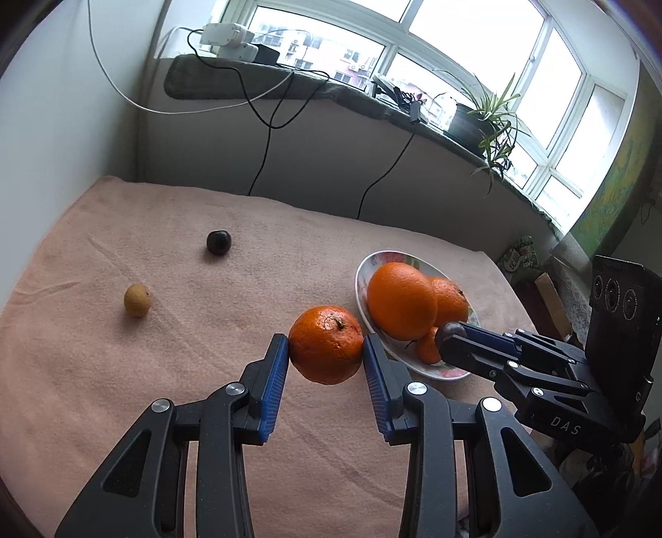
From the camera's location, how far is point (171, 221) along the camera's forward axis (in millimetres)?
260

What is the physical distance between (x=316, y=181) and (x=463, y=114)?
45.7 cm

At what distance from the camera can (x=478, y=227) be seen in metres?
0.689

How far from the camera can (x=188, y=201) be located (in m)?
0.294

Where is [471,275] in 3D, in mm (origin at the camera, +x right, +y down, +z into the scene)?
(284, -1, 441)

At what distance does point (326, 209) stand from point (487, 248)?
24.52 inches

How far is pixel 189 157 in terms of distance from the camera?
398 mm

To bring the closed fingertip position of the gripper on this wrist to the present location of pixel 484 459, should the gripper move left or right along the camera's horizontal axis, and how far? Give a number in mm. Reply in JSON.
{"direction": "right", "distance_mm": 45}

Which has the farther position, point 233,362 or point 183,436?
point 233,362

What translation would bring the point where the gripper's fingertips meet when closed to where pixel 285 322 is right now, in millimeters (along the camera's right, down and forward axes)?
(-37, 8, 99)

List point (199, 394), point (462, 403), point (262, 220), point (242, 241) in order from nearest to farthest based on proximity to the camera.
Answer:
1. point (462, 403)
2. point (199, 394)
3. point (242, 241)
4. point (262, 220)

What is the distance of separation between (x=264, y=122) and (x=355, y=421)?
44.8 centimetres

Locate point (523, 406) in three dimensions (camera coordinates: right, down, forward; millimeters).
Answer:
(101, 67, 88)

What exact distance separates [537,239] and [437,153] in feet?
2.373

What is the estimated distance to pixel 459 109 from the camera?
1.722ft

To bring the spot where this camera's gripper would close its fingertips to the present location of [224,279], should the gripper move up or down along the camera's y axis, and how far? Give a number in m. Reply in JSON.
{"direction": "up", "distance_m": 0.031}

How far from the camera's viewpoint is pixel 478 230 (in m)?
0.695

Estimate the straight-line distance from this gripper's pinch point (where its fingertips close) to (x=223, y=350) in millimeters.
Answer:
102

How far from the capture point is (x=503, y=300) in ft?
1.403

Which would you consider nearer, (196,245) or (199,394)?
(199,394)

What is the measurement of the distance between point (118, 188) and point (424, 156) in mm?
580

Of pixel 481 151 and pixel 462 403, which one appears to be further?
pixel 481 151

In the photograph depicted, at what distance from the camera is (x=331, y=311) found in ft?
0.409

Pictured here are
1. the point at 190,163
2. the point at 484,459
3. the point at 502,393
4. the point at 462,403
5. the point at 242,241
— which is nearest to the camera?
the point at 484,459

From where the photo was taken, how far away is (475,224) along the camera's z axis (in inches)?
26.55

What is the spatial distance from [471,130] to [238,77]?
558 mm

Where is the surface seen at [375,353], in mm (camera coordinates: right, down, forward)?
(20, 33, 102)
